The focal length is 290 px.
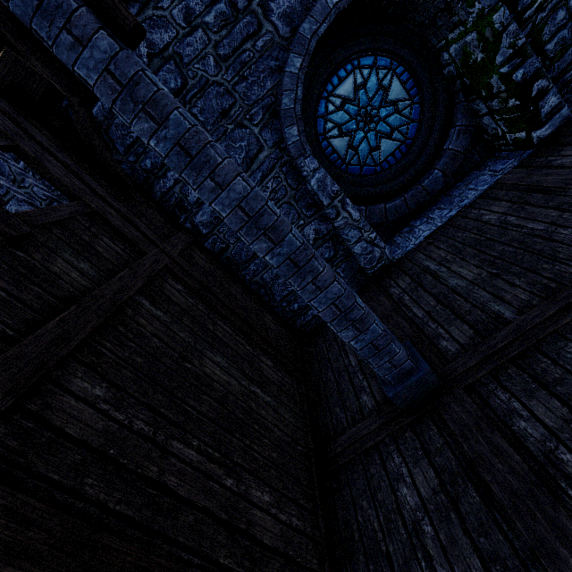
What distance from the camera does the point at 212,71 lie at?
4242 millimetres

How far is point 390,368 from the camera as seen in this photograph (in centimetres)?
302

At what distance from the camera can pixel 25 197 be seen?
2.66 metres

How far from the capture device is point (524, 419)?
94.6 inches

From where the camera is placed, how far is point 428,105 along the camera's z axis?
546 cm

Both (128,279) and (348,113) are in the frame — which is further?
(348,113)

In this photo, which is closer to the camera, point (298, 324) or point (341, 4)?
point (341, 4)

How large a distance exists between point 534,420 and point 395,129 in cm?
534

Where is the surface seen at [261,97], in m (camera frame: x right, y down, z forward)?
(-0.38, -2.89, 4.39)

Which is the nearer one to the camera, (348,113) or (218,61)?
(218,61)

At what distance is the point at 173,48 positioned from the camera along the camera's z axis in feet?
13.5

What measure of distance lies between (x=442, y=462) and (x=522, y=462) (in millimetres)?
618

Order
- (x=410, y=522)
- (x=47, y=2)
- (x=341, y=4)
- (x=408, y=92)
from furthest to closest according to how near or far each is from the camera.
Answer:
(x=408, y=92)
(x=341, y=4)
(x=410, y=522)
(x=47, y=2)

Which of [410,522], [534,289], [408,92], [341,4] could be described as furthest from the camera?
[408,92]

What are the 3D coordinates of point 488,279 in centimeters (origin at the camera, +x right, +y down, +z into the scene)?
(259, -9, 366)

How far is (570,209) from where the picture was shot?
11.6 feet

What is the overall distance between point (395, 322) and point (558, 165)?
331cm

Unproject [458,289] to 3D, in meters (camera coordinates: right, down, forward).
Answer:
(2.35, 0.04, 3.91)

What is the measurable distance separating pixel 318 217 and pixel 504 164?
11.5 feet

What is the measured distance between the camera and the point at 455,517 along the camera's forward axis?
89.6 inches

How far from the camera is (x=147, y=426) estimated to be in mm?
2051

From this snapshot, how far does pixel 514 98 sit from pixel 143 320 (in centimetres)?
609

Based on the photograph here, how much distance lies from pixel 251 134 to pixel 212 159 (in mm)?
2817
